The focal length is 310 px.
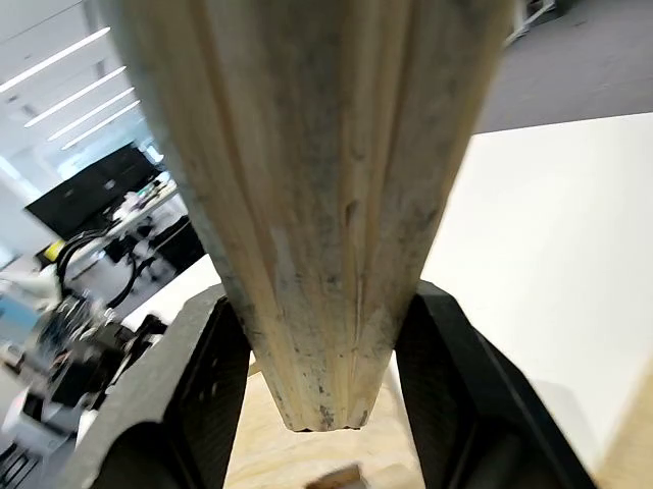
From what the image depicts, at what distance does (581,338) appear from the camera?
0.639ft

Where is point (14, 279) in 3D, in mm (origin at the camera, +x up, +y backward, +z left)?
(-15, -271, 273)

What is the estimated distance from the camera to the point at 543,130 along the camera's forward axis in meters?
0.383

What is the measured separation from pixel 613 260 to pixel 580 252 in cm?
2.2

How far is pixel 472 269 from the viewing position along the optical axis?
28.1 cm

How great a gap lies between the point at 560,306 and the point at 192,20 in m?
0.261

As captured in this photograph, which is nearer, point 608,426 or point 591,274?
point 608,426

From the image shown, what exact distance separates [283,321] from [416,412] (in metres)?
0.037

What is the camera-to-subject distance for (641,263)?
0.684ft

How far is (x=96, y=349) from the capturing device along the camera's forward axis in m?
0.243

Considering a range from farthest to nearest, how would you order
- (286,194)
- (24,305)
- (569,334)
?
(24,305) → (569,334) → (286,194)

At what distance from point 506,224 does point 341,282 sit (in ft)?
0.985

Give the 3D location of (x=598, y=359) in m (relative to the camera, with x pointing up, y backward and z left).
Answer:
(-0.057, -0.182, -0.162)

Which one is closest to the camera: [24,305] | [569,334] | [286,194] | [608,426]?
[286,194]

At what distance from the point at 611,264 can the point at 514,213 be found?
10.2cm

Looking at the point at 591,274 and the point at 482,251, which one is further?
the point at 482,251

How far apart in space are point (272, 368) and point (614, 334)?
21.7 cm

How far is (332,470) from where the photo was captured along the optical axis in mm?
194

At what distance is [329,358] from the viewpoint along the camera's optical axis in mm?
79

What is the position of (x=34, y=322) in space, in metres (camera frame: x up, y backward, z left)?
(-0.050, -0.257, 0.242)

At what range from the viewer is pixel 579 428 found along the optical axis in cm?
16.4

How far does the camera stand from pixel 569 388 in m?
0.179

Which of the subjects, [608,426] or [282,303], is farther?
[608,426]
